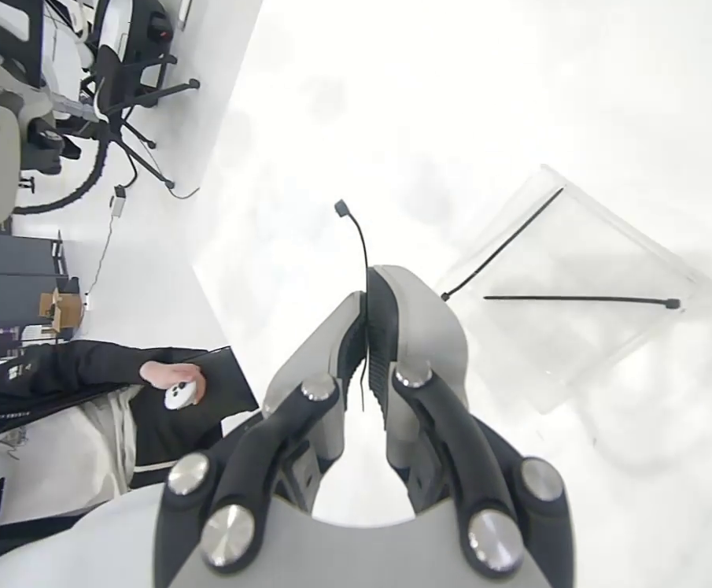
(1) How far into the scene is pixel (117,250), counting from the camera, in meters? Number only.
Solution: 3.25
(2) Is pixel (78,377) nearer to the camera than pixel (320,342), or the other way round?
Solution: pixel (320,342)
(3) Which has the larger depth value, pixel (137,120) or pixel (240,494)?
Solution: pixel (137,120)
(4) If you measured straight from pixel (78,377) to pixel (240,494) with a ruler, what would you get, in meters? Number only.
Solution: 0.93
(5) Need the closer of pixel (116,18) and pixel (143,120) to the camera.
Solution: pixel (116,18)
